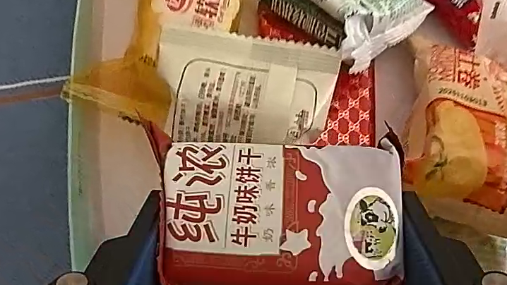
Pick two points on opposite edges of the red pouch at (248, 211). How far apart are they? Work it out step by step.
Real size ~ 5.9 cm
Opposite edges: (161, 217), (401, 201)
Size in the image = sqrt((401 - 161)**2 + (217 - 201)**2) = 241 px
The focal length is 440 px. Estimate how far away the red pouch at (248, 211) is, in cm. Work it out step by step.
Depth = focal length * real size / size in the image = 440 * 5.9 / 241 = 10.8 cm
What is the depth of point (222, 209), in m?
0.102
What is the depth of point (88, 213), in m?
0.154
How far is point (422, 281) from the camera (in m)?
0.084
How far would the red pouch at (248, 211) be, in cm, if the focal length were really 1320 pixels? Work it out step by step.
Depth = focal length * real size / size in the image = 1320 * 5.9 / 241 = 32.3 cm
